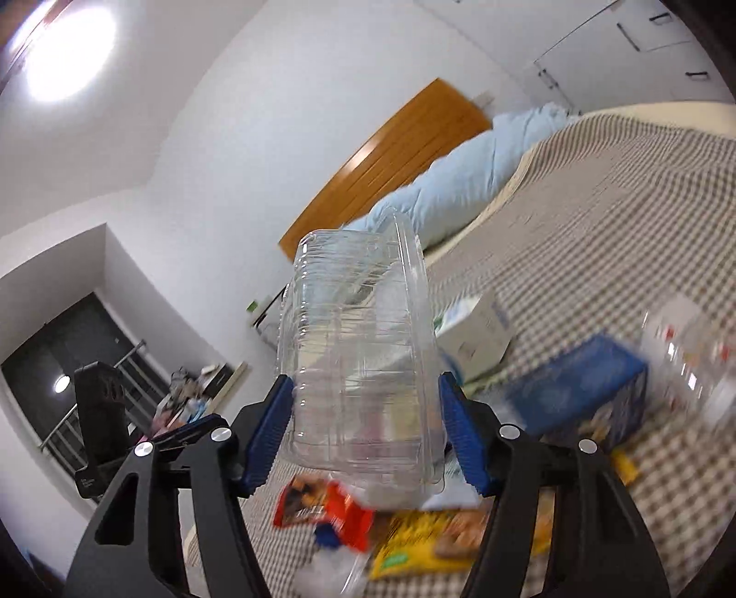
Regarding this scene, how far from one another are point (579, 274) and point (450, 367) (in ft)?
0.693

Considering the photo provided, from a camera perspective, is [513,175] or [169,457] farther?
[513,175]

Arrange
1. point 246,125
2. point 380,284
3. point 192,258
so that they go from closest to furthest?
point 380,284, point 246,125, point 192,258

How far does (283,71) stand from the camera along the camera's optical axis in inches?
62.95

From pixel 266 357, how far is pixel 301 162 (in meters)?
1.543

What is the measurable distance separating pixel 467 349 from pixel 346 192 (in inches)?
71.94

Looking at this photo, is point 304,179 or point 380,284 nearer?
point 380,284

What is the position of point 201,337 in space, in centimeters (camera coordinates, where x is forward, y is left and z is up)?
(183.8, 122.7, -25.2)

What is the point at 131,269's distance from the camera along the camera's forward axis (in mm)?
1734

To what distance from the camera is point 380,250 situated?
15.5cm

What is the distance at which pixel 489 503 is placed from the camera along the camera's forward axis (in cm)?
16.2

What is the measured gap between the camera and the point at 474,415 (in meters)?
0.085

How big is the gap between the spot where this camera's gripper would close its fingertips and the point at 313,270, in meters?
0.063

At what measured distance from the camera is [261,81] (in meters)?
1.655

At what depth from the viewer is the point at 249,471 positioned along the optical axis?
0.065m

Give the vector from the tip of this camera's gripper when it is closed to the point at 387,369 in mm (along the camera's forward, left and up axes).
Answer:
(-7, -8, 8)

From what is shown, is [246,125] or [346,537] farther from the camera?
[246,125]

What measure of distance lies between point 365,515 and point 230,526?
243 millimetres

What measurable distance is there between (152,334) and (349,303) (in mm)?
2627

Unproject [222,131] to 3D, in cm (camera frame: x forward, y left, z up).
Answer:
(187.2, 123.9, 148.4)

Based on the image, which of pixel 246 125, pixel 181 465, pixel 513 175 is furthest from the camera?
pixel 246 125

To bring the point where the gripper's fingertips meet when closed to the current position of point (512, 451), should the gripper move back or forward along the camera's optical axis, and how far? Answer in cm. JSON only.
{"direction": "back", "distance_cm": 6.4}

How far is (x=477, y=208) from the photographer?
748 mm

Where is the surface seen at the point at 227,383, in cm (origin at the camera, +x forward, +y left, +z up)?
(176.6, 98.5, -56.2)

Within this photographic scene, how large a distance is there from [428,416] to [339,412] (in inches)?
1.48

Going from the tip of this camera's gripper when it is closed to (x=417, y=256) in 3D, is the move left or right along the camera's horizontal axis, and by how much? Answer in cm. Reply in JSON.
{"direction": "right", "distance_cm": 2.7}

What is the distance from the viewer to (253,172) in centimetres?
199.6
